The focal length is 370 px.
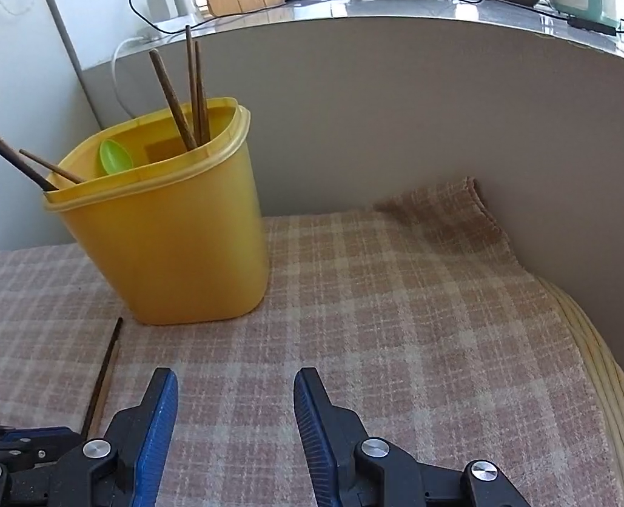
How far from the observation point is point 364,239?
0.33m

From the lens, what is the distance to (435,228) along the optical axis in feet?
1.07

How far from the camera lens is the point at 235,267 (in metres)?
0.24

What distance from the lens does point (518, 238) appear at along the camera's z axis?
29.6 centimetres

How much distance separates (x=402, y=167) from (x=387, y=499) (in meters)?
0.30

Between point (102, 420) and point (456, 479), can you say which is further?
point (102, 420)

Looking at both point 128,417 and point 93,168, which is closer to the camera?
point 128,417

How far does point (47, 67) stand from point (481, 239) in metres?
0.60

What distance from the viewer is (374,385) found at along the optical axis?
8.52 inches

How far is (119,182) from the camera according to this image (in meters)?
0.18

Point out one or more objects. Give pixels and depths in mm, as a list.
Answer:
- green spoon (114,158): 260 mm
- yellow container (176,248): 220 mm

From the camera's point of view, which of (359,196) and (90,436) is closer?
(90,436)

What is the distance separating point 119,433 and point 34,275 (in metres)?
0.39

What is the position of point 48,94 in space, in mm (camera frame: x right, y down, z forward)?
(-377, -252, 421)

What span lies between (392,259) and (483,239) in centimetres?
8.7

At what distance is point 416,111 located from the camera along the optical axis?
285 millimetres

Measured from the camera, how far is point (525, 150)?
0.823 ft

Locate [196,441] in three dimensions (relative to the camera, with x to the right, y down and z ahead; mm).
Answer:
(-66, 114, 197)
